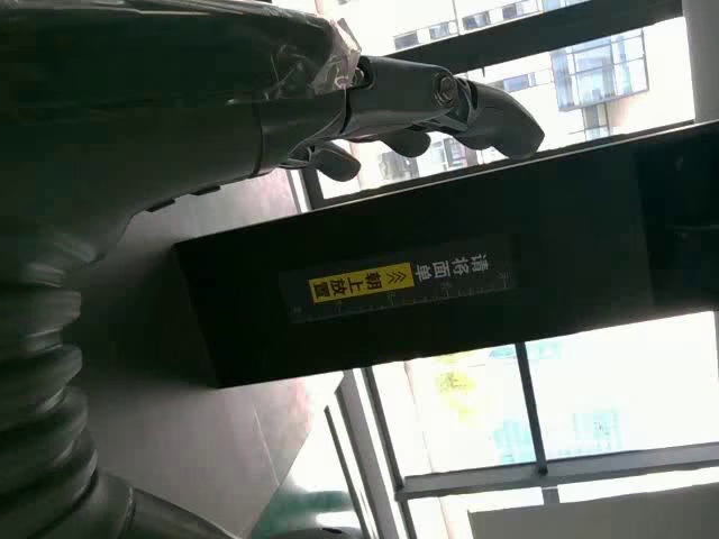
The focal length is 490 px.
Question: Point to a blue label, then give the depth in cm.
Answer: I don't see the blue label anywhere in the frame.

